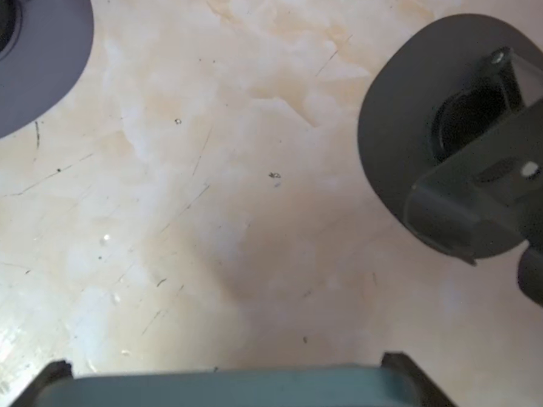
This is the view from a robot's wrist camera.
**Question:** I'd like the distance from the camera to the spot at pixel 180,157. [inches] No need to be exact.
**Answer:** 6 in

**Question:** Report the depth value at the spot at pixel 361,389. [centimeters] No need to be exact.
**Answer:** 7 cm

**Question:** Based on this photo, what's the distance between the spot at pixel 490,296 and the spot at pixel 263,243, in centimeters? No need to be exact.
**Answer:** 9 cm

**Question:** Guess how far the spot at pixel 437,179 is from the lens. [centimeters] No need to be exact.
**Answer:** 11 cm

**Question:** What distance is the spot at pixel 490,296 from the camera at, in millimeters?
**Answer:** 169 mm

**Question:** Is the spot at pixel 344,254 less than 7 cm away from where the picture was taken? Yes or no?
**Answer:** No

